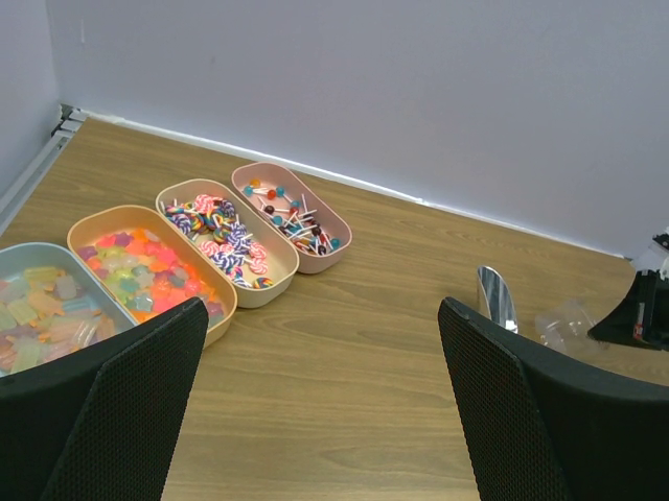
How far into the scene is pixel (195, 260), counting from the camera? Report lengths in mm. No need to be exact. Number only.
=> 466
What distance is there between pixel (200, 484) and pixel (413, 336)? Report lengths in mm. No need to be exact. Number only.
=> 307
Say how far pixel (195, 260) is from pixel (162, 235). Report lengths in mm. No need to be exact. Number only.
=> 57
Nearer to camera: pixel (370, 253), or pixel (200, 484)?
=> pixel (200, 484)
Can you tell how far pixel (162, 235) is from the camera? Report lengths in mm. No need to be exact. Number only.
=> 482
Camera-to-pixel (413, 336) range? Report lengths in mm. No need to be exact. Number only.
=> 543
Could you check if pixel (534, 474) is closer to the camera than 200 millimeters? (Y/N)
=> Y
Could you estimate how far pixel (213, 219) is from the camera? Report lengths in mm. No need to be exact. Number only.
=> 523
